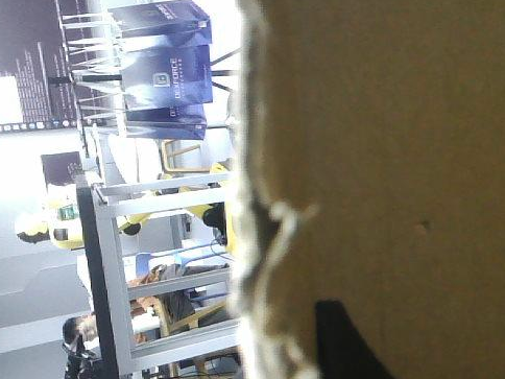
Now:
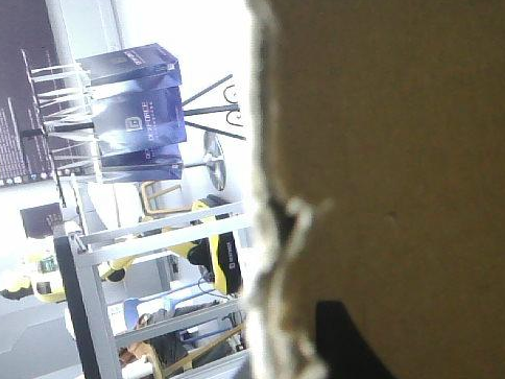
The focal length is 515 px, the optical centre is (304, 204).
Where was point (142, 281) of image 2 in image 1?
[154, 236]
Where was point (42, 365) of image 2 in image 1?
[52, 309]
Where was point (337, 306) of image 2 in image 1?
on the gripper
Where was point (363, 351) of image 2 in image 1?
on the gripper
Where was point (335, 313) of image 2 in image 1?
on the gripper
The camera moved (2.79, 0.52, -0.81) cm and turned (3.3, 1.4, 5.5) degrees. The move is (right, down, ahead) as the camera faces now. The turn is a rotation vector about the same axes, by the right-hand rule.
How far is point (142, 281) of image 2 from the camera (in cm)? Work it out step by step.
Match in image 1: (154, 236)
Lens distortion: small
Corrected for the turn = (154, 236) rotated by (-3.3, -1.4, -5.5) degrees = (145, 281)
Shift in x = 145 - 142 = 3 px, too small to triangulate
Depth ≈ 376.6 cm
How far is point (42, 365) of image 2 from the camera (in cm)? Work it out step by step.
Match in image 1: (52, 309)
Lens distortion: small
Corrected for the turn = (52, 309) rotated by (-3.3, -1.4, -5.5) degrees = (45, 367)
Shift in x = 45 - 42 = 3 px, too small to triangulate
Depth ≈ 381.4 cm
